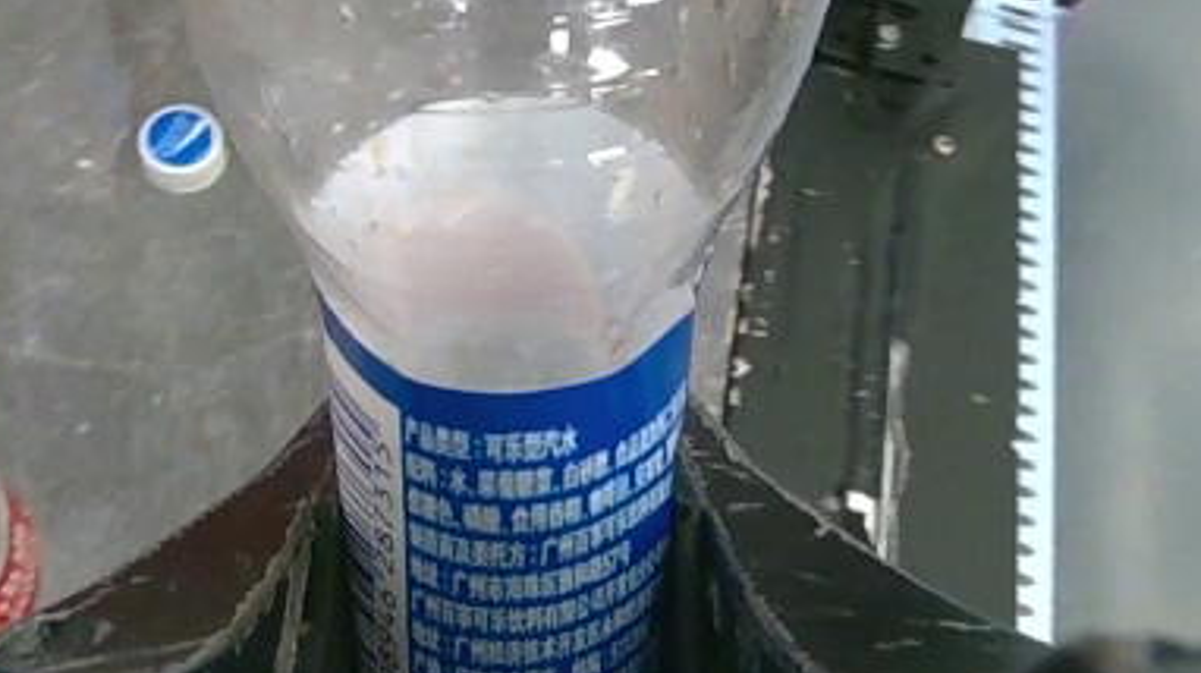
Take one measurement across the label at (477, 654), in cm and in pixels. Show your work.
Real size ≈ 1.8 cm
Edges: (360, 651), (656, 659)
Size in pixels = sqrt((656 - 360)^2 + (659 - 651)^2) = 296 px
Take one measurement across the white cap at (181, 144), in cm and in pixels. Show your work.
Real size ≈ 3.3 cm
Edges: (170, 105), (194, 190)
Size in pixels = sqrt((194 - 170)^2 + (190 - 105)^2) = 88 px
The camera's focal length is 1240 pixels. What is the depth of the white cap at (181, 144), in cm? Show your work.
Distance from the camera = focal length * real size / size in pixels = 1240 * 3.3 / 88 = 46.5 cm
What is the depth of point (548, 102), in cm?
8.4
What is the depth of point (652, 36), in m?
0.086
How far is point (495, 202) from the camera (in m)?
0.083
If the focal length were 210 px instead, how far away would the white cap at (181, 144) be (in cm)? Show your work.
Distance from the camera = focal length * real size / size in pixels = 210 * 3.3 / 88 = 7.9 cm
